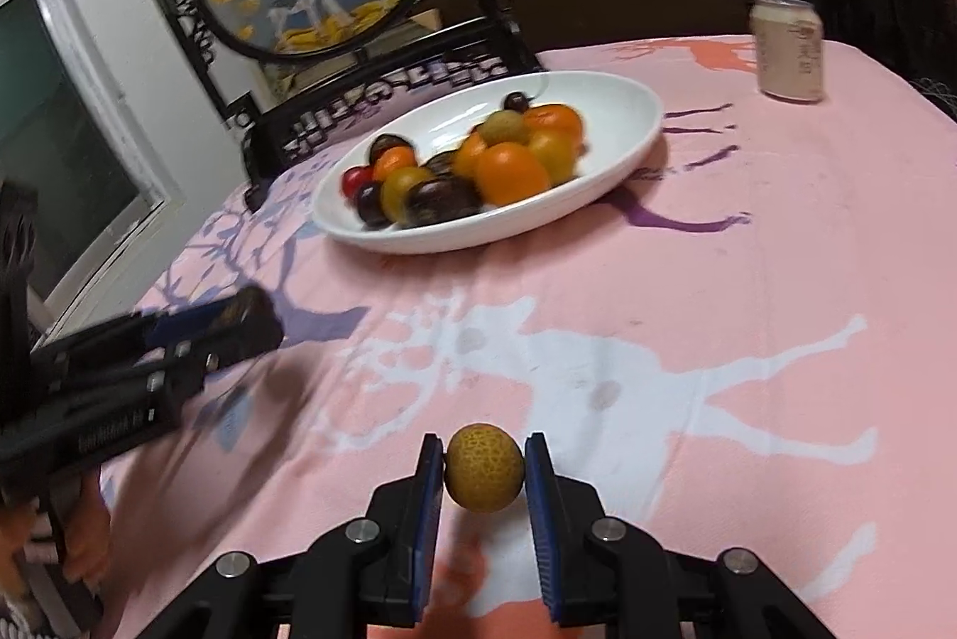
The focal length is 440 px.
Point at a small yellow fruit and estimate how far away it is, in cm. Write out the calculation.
Location: (483, 458)
Edge pixels: (484, 423), (484, 513)
Apparent size = 513 - 423 = 90 px
Actual size: about 2.5 cm
Depth = focal length * actual size / apparent size = 440 * 2.5 / 90 = 12.2 cm
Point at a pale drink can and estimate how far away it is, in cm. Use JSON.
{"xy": [786, 28], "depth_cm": 21.5}
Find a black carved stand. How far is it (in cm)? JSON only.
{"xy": [486, 47], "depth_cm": 43.4}
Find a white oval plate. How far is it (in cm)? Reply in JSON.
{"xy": [620, 111], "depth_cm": 27.7}
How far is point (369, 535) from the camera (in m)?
0.076
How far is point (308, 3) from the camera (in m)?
0.361
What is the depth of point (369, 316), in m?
0.232
